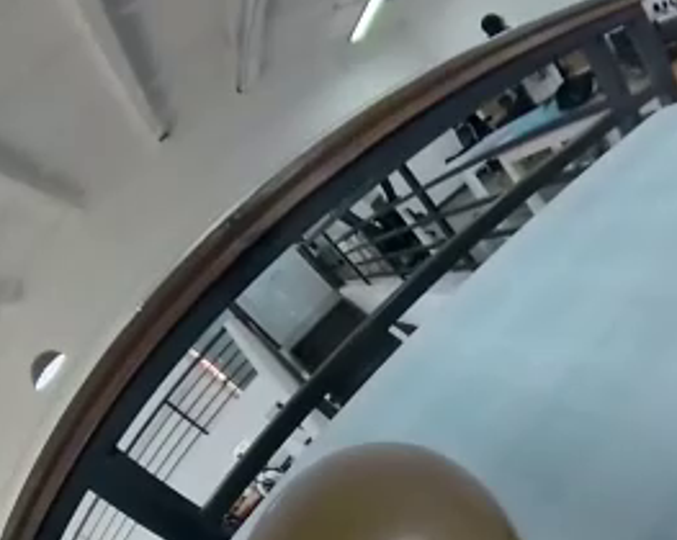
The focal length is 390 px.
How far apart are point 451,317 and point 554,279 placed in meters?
0.13

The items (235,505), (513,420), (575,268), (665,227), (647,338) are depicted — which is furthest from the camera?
(235,505)

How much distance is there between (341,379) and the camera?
565mm

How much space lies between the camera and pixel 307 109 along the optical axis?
6.04m

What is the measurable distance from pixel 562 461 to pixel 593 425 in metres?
0.03

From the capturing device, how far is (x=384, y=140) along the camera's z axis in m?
0.55

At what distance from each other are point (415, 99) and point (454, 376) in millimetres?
410

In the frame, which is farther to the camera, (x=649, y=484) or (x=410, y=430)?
(x=410, y=430)

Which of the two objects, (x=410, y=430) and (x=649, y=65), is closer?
(x=410, y=430)

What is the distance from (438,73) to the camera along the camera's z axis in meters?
0.57

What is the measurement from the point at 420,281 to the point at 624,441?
47.0 cm

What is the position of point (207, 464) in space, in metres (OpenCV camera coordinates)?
(-1.818, 2.280, 4.893)

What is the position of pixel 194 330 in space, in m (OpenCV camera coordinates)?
(-0.171, 0.063, 0.495)

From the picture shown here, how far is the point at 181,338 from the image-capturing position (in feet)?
1.61

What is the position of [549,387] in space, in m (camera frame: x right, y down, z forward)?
(0.125, 0.068, 0.208)

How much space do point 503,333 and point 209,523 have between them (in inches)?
18.42

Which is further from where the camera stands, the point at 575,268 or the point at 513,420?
the point at 575,268

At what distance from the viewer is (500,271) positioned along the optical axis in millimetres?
420

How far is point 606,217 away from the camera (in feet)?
1.13

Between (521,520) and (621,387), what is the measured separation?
0.09 m

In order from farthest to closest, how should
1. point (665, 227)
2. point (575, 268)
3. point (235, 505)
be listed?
point (235, 505) → point (575, 268) → point (665, 227)

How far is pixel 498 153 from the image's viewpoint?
1411 millimetres

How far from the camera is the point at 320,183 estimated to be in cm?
52.6
